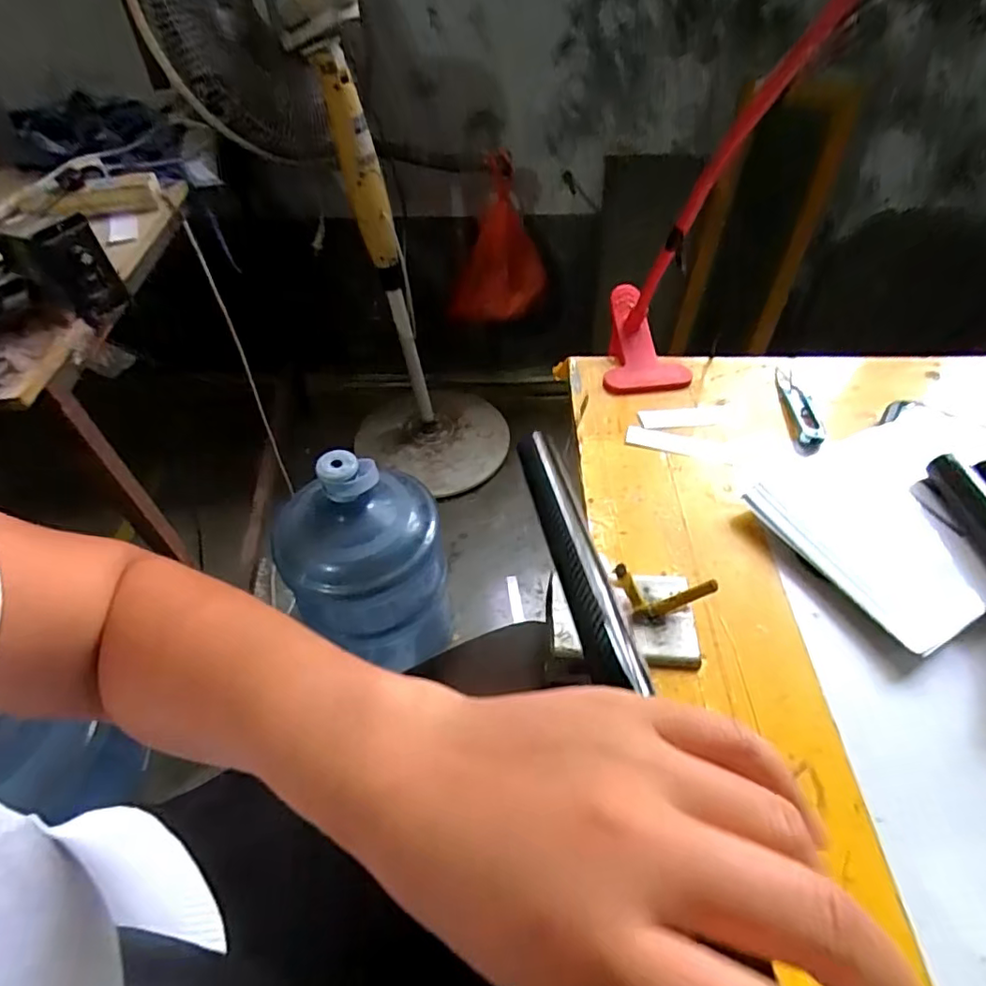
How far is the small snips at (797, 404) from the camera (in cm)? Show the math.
Edge pixels: (780, 367), (813, 450)
Real size ≈ 7.1 cm
Size in pixels = √((813 − 780)² + (450 − 367)²) = 89 px
Focal length ≈ 570 px
Depth = focal length × real size / size in pixels = 570 × 7.1 / 89 = 45.5 cm
